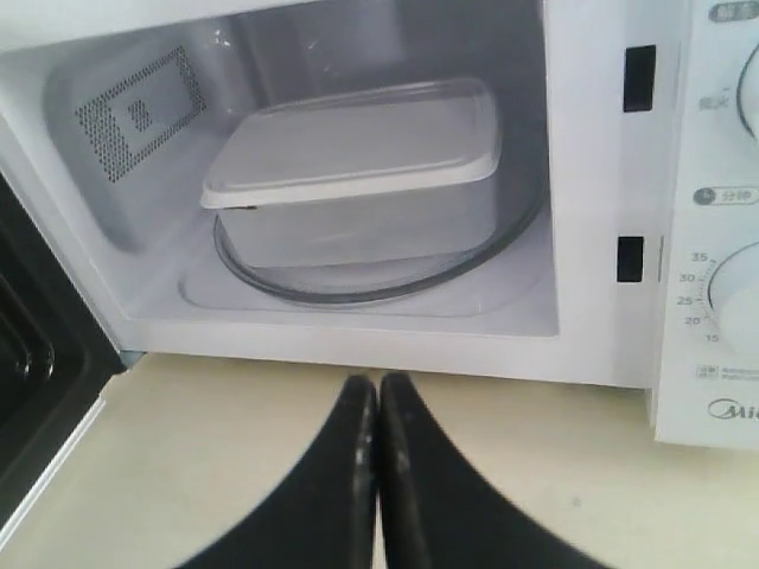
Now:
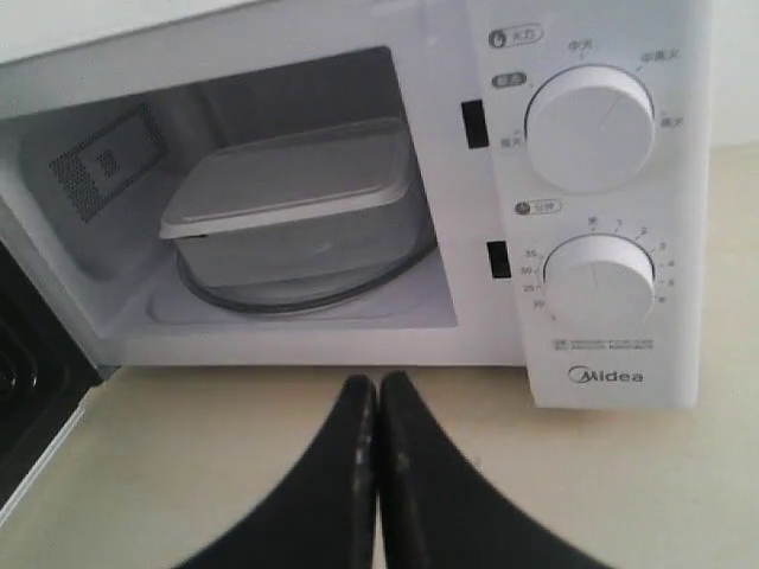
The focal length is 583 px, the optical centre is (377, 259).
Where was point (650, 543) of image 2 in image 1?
out of view
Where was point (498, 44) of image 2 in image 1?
out of view
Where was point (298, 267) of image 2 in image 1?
[357, 250]
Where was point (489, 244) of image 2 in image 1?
[621, 239]
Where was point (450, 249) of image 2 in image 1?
[566, 242]
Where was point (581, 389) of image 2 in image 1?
[722, 425]
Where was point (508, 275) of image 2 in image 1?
[639, 280]
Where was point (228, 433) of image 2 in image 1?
[268, 438]
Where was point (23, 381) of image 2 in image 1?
[38, 367]
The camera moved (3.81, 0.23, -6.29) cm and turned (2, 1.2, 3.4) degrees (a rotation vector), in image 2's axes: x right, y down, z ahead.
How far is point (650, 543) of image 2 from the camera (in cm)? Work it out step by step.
Match in image 1: out of view, so can't triangulate
Estimated depth ≈ 27.8 cm
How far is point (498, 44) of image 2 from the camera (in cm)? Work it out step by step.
Match in image 1: out of view, so can't triangulate
Estimated depth ≈ 21.8 cm
